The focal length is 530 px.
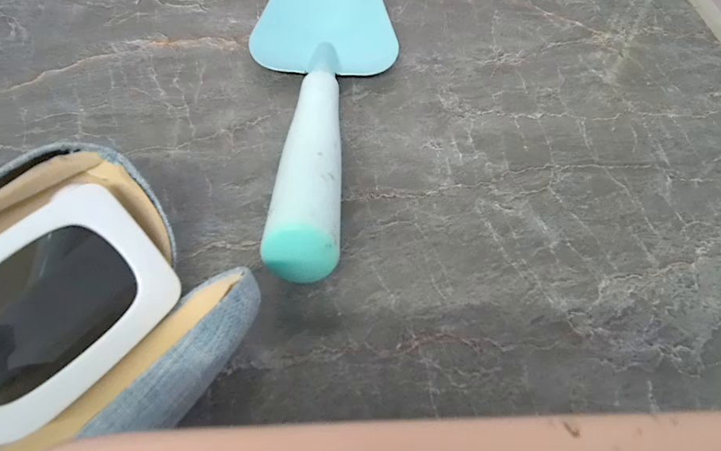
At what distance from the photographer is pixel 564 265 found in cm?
20.6

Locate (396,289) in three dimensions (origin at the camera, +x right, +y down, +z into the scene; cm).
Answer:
(1.4, 2.1, 19.7)

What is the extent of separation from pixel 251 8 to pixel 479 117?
146 mm

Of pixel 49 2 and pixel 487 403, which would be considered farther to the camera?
pixel 49 2

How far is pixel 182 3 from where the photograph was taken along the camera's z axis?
0.304 m

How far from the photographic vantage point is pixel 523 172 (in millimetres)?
234

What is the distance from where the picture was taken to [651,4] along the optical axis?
1.067 ft

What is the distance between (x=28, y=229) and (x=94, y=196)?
20 mm

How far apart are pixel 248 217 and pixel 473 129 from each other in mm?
111

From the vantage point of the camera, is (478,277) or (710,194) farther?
(710,194)

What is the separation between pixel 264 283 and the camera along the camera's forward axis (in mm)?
196

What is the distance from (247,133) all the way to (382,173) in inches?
2.55

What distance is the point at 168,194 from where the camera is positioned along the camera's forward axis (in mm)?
220

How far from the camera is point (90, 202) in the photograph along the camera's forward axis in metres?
0.166

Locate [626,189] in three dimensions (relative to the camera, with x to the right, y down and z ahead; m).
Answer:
(0.115, -0.015, 0.231)

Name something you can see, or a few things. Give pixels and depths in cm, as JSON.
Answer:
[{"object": "blue trowel", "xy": [316, 132], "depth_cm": 20.8}]

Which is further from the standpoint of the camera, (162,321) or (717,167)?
(717,167)

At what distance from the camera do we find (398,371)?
0.179 m
